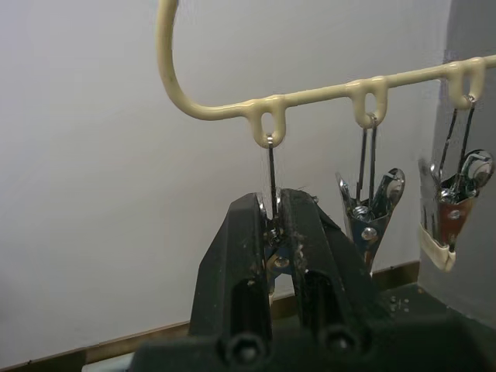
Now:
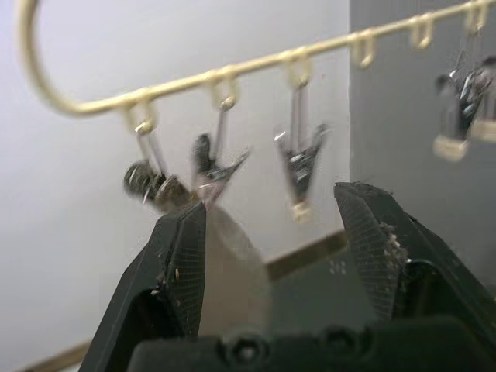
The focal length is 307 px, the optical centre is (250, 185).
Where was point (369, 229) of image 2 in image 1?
on the gripper
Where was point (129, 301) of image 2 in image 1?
on the gripper
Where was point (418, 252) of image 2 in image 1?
on the gripper
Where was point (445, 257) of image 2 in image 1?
on the gripper
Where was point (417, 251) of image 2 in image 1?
on the gripper
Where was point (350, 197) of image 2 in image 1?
on the gripper
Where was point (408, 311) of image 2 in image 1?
on the gripper
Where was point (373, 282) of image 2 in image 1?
on the gripper
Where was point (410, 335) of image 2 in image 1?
on the gripper
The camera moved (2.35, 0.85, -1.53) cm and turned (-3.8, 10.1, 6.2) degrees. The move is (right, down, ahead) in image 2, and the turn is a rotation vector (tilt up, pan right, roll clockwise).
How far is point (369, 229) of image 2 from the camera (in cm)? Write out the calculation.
In image 1: it moves with the camera, so can't triangulate
Estimated depth ≈ 7.8 cm
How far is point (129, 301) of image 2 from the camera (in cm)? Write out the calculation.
In image 1: it moves with the camera, so can't triangulate
Estimated depth ≈ 6.3 cm
